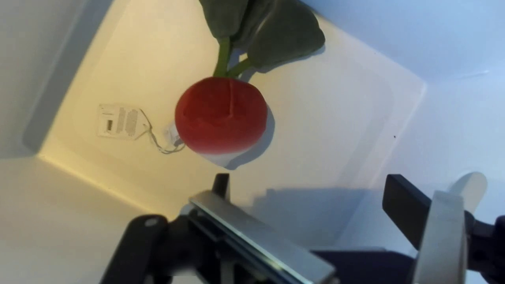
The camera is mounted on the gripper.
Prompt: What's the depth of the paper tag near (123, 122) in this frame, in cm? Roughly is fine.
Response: 30 centimetres

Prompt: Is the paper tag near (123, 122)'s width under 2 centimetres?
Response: no

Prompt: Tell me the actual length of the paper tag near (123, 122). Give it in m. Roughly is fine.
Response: 0.05 metres

